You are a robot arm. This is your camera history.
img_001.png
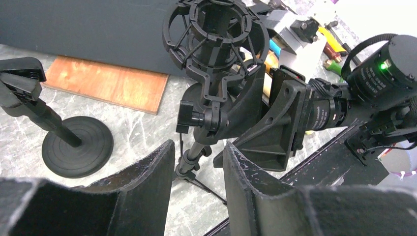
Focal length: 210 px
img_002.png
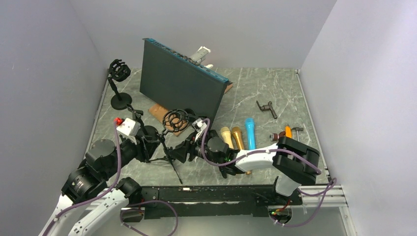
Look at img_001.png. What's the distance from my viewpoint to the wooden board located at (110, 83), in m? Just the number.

0.419

